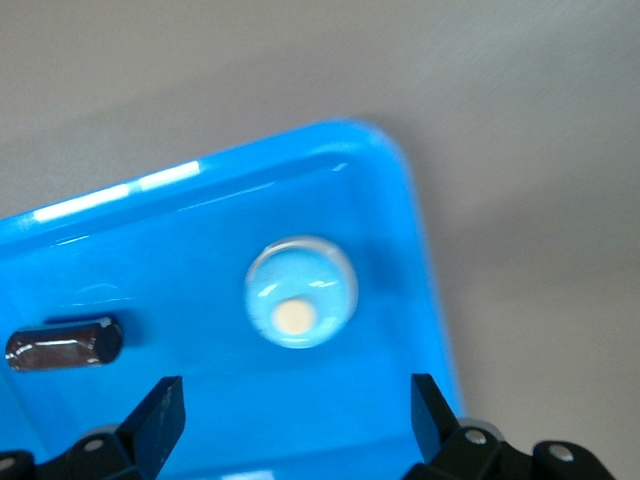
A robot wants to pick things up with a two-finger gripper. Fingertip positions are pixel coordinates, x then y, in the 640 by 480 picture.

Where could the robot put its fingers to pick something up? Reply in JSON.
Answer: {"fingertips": [[235, 261], [368, 309]]}

